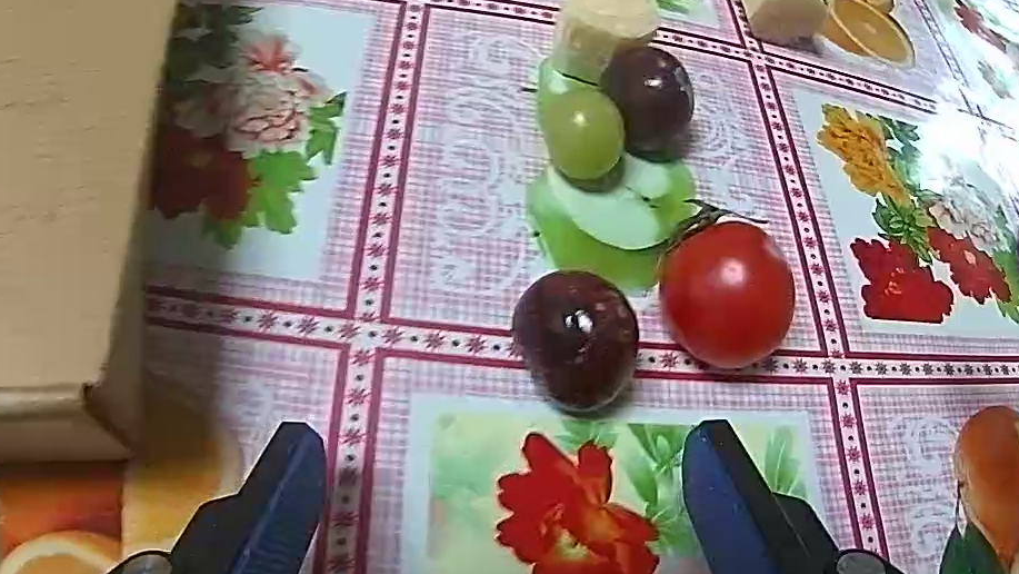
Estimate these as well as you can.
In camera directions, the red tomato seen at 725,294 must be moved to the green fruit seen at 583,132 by 29 mm to the left, 41 mm up and 29 mm forward.
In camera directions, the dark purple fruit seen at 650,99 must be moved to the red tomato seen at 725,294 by 9 mm to the right, 52 mm down and 36 mm back.
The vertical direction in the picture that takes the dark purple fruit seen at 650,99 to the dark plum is down.
